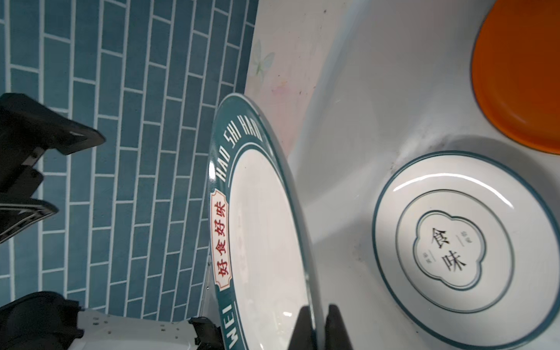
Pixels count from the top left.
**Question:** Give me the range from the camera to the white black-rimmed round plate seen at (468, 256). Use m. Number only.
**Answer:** 0.238

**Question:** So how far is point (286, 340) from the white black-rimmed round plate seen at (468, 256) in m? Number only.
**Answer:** 0.206

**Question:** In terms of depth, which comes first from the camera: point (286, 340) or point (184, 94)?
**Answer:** point (286, 340)

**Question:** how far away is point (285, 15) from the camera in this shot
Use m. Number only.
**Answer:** 0.538

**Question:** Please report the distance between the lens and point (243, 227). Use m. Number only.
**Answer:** 0.186

